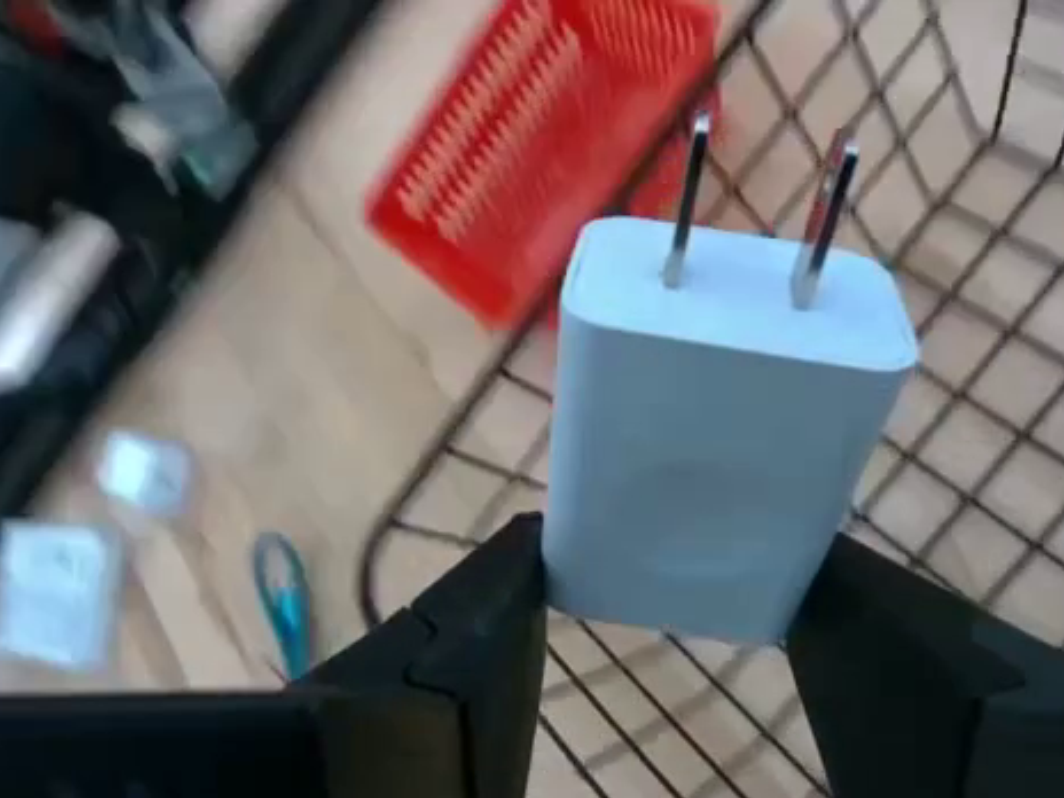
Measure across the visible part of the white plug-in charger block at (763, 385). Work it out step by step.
True size ≈ 3.1 cm
Edges: (557, 352), (892, 407)
Apparent size = √((892 − 557)² + (407 − 352)²) = 339 px
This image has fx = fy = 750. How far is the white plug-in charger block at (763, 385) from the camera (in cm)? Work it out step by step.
Depth = focal length × true size ÷ apparent size = 750 × 3.1 ÷ 339 = 6.9 cm
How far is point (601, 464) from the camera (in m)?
0.075
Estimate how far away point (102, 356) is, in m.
0.496
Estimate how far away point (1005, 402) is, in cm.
25.9
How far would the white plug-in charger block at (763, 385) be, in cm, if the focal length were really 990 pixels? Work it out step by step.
Depth = focal length × true size ÷ apparent size = 990 × 3.1 ÷ 339 = 9.1 cm
